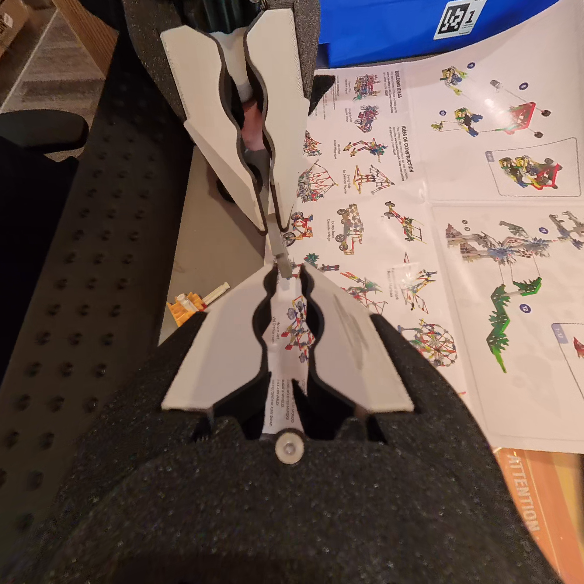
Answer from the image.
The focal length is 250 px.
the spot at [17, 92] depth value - 58.5 in
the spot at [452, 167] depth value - 9.2 in
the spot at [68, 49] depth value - 63.1 in
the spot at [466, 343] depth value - 6.7 in
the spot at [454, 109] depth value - 9.9 in
